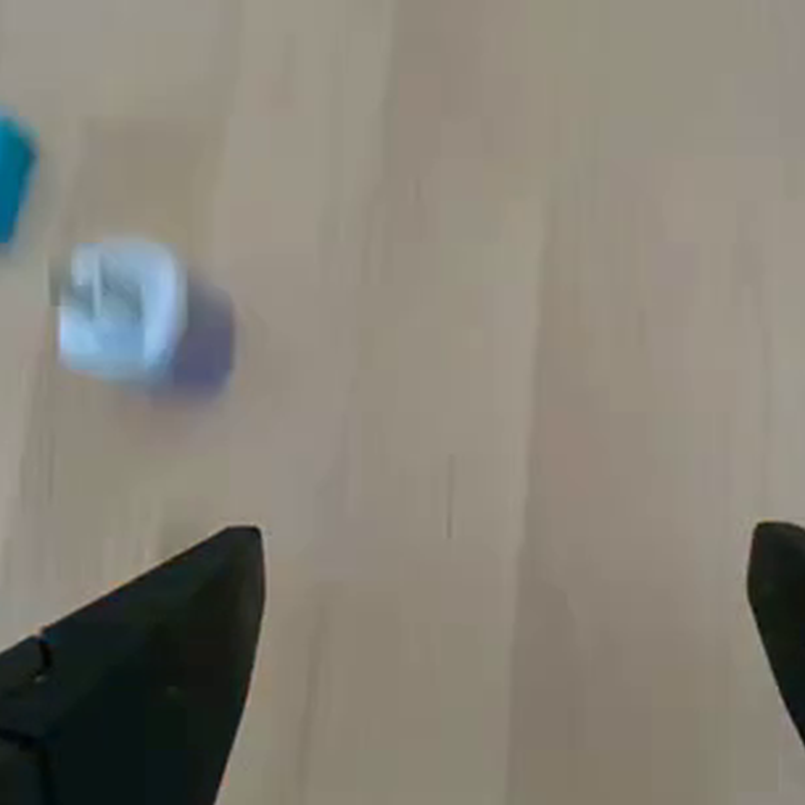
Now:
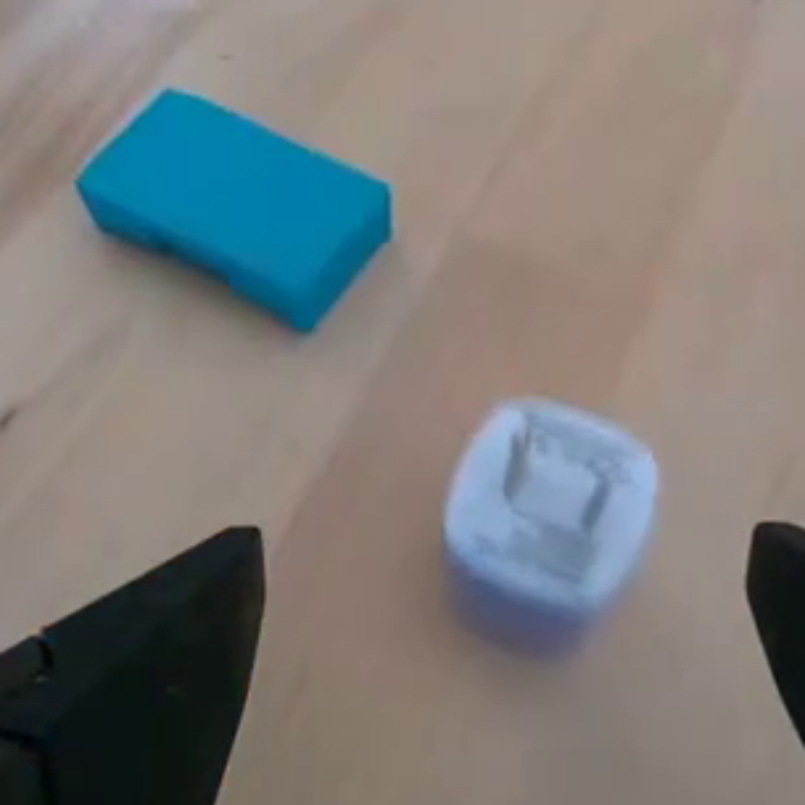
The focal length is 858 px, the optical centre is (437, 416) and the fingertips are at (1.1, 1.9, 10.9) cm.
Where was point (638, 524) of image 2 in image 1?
[166, 298]
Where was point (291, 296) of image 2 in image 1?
out of view
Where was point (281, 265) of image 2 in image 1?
out of view
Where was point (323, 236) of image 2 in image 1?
out of view
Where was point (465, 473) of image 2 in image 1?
[64, 312]
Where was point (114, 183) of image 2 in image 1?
out of view
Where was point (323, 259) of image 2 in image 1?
out of view
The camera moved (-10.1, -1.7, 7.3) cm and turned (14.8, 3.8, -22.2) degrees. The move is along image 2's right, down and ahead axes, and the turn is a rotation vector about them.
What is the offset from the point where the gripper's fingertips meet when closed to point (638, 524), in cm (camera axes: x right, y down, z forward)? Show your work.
Match in image 1: (166, 298)
Lens distortion: small
Without the rotation = (166, 298) rotated by (-14.8, -3.8, 22.2) degrees = (132, 410)
Shift in x = 132 - 638 = -506 px
Pixels from centre = 132 - 437 = -305 px
Depth = (focal length · move right - pixels from centre · move ahead) / shift = (858 · (-10.1) - (-305) · 7.3) / (-506) = (-8665.8 - (-2226.5)) / (-506) = -6439.3 / (-506) = 12.7 cm
Right of the camera = (x - centre x) · depth / focal length = (638 - 437) · 12.7 / 858 = 3.0 cm
Down from the camera = (y - centre y) · depth / focal length = (524 - 416) · 12.7 / 858 = 1.6 cm
From the fingertips = (right, down, depth) - fingertips = (3.0, 1.6, 12.7) - (1.1, 1.9, 10.9) = (1.9, -0.3, 1.8) cm
Between the fingers? no
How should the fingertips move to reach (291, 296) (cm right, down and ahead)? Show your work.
Match in image 1: out of view, so can't triangulate
Depth ≈ 17.6 cm
Right of the camera = (x - centre x) · depth / focal length = (291 - 437) · 17.6 / 858 = -3.0 cm
Down from the camera = (y - centre y) · depth / focal length = (296 - 416) · 17.6 / 858 = -2.5 cm
From the fingertips = (right, down, depth) - fingertips = (-3.0, -2.5, 17.6) - (1.1, 1.9, 10.9) = (-4.1, -4.4, 6.7) cm
Between the fingers? no
